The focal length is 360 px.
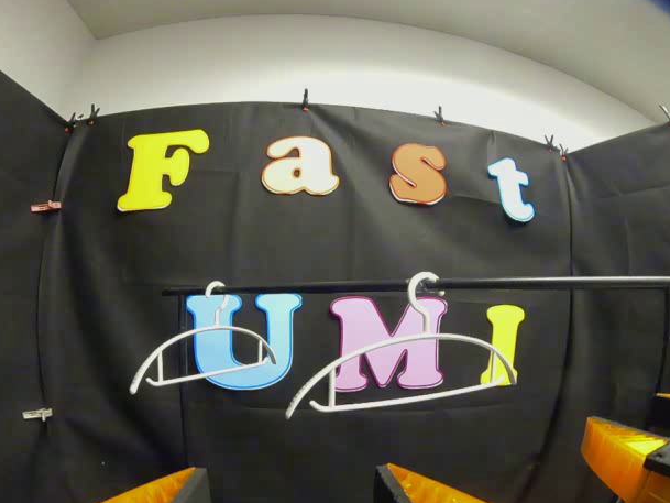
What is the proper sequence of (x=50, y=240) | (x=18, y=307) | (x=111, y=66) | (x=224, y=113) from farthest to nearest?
1. (x=111, y=66)
2. (x=224, y=113)
3. (x=50, y=240)
4. (x=18, y=307)

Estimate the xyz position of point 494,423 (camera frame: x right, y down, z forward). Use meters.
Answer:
(0.558, 0.613, 0.957)

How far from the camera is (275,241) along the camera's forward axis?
1.03 metres

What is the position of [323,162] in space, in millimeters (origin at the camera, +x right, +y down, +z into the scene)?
(-29, -334, 1124)

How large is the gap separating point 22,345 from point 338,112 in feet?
4.36

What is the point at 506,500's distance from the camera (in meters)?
0.93

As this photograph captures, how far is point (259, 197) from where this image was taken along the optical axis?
41.42 inches

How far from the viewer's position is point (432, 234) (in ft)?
3.72

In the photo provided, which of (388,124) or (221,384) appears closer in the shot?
(221,384)

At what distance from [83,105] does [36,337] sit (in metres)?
1.14

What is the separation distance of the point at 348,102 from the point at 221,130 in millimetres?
488

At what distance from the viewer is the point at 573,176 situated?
1253 millimetres

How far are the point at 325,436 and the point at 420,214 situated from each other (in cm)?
84.3

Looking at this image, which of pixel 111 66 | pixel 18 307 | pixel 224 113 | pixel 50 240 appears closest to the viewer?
pixel 18 307

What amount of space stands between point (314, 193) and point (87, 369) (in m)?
0.94

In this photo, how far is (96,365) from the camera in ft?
2.69

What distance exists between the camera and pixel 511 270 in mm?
1135

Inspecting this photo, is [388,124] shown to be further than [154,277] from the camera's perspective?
Yes

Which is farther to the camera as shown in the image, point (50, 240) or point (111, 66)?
point (111, 66)

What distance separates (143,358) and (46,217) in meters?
0.62

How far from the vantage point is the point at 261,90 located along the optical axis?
1.24 metres

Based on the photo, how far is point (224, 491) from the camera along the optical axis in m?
0.79

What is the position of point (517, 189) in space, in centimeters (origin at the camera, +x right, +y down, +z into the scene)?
(70.2, -29.4, 121.3)
